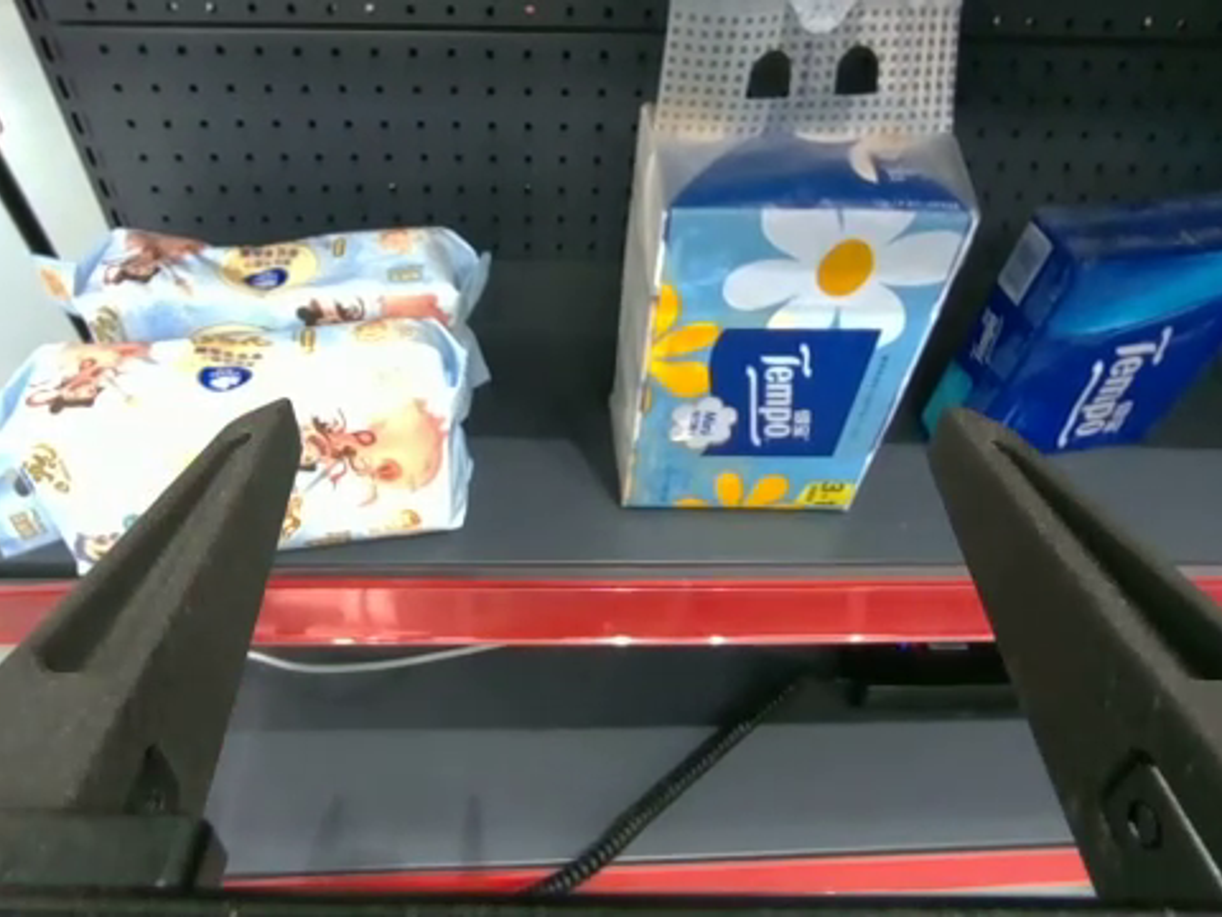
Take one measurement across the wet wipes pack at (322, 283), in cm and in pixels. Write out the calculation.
True span ~ 25.6 cm
Opposite edges: (44, 286), (485, 282)
Span in pixels = sqrt((485 - 44)**2 + (286 - 282)**2) = 441 px
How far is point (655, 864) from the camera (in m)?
0.73
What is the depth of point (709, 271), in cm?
36.1
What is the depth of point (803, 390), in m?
0.41
